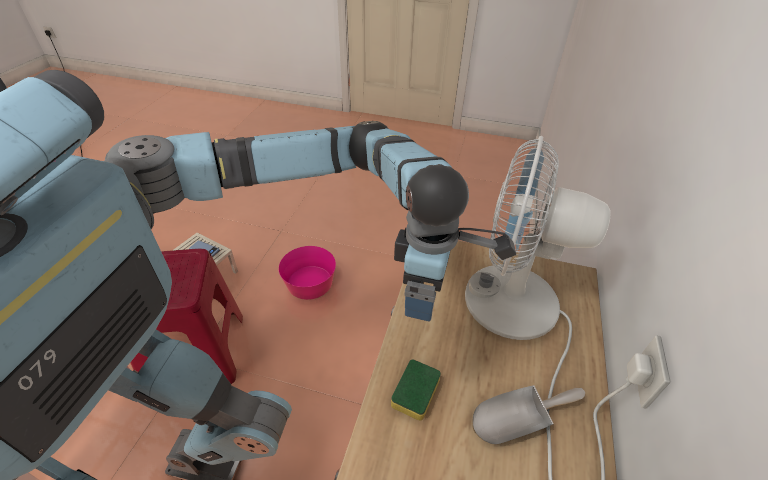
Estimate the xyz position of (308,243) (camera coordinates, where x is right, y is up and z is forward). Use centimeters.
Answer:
(-39.4, -1.8, 228.3)

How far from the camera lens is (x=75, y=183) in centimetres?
60.6

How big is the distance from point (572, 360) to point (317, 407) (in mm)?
1050

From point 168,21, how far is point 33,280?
3430mm

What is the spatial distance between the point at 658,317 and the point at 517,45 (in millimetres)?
2441

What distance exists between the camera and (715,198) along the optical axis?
613 mm

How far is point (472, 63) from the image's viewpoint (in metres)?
2.862

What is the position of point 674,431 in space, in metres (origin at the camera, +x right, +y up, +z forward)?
(0.395, -0.260, 0.594)

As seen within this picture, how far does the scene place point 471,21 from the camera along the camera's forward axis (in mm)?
2685

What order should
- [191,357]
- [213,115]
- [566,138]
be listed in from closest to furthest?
[191,357], [566,138], [213,115]

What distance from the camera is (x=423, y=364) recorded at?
842mm

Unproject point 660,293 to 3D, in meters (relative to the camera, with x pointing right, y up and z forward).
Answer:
(0.455, -0.088, 0.719)

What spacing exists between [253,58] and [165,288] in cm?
295.2

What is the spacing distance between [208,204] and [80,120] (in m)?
2.062

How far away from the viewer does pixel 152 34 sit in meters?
3.381

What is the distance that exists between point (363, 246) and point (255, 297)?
1.959ft

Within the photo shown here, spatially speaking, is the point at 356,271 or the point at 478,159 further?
the point at 478,159

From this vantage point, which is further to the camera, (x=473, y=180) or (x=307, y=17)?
(x=307, y=17)

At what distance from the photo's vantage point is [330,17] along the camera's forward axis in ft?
9.579

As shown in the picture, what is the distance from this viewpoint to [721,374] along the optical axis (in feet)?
1.704

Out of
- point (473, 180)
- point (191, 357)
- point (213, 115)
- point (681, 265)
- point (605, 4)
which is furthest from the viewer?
point (213, 115)

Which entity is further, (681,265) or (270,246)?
(270,246)

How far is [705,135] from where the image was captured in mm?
679
